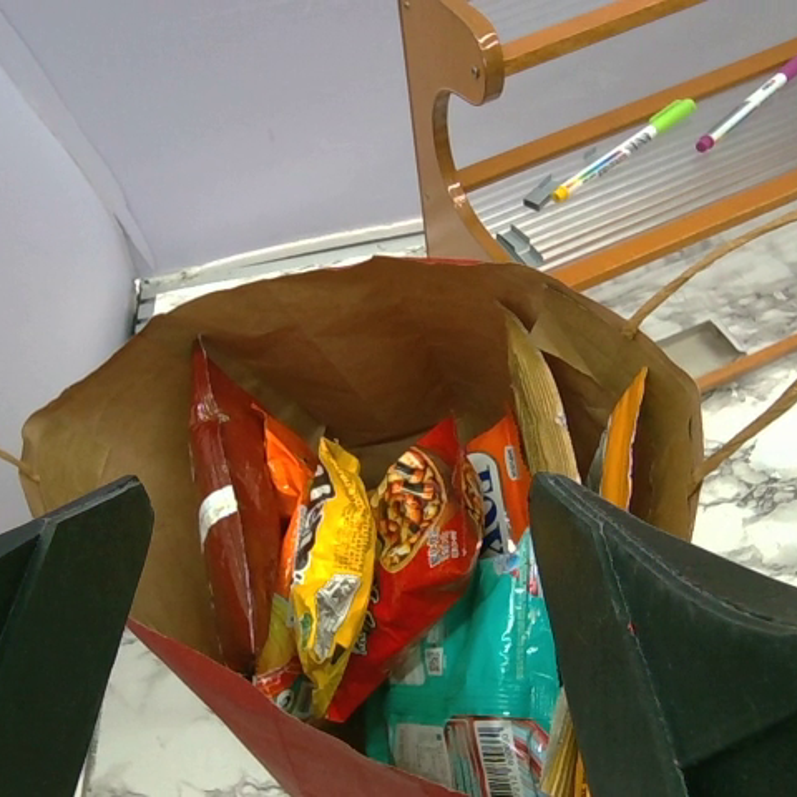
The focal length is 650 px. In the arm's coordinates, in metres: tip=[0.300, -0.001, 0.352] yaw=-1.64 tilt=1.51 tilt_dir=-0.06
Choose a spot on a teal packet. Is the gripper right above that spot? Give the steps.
Teal packet: at (460, 718)
Where the gripper would land: (418, 689)
Error right in the image: about 0.019 m
Error up in the image: about -0.021 m
Image right, in the arm's axes = (cos(yaw), sin(yaw)) = (cos(-1.64), sin(-1.64)) = (-0.069, -0.998)
Image up, in the arm's axes = (-sin(yaw), cos(yaw)) = (0.998, -0.069)
Move = error right * image right + error up * image up = 0.019 * (-0.069, -0.998) + (-0.021) * (0.998, -0.069) = (-0.022, -0.018) m
New position = tip + move = (0.300, -0.001) + (-0.022, -0.018) = (0.278, -0.019) m
Distance to move = sqrt((-0.022)^2 + (-0.018)^2) = 0.028 m
Lined up (within 0.02 m)? 0.028 >= 0.02, so no
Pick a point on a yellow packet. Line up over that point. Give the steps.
Yellow packet: at (336, 523)
Where the gripper would land: (418, 689)
Error right in the image: about -0.029 m
Error up in the image: about 0.062 m
Image right, in the arm's axes = (cos(yaw), sin(yaw)) = (cos(-1.64), sin(-1.64)) = (-0.069, -0.998)
Image up, in the arm's axes = (-sin(yaw), cos(yaw)) = (0.998, -0.069)
Move = error right * image right + error up * image up = -0.029 * (-0.069, -0.998) + 0.062 * (0.998, -0.069) = (0.064, 0.025) m
New position = tip + move = (0.300, -0.001) + (0.064, 0.025) = (0.364, 0.024) m
Distance to move = sqrt(0.064^2 + 0.025^2) = 0.069 m
Lined up before the move (within 0.02 m)? 0.069 >= 0.02, so no
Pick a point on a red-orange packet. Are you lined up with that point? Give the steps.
Red-orange packet: at (427, 497)
Where the gripper would land: (418, 689)
Error right in the image: about 0.013 m
Error up in the image: about 0.073 m
Image right, in the arm's axes = (cos(yaw), sin(yaw)) = (cos(-1.64), sin(-1.64)) = (-0.069, -0.998)
Image up, in the arm's axes = (-sin(yaw), cos(yaw)) = (0.998, -0.069)
Move = error right * image right + error up * image up = 0.013 * (-0.069, -0.998) + 0.073 * (0.998, -0.069) = (0.072, -0.018) m
New position = tip + move = (0.300, -0.001) + (0.072, -0.018) = (0.372, -0.019) m
Distance to move = sqrt(0.072^2 + (-0.018)^2) = 0.074 m
Lined up (within 0.02 m)? 0.074 >= 0.02, so no
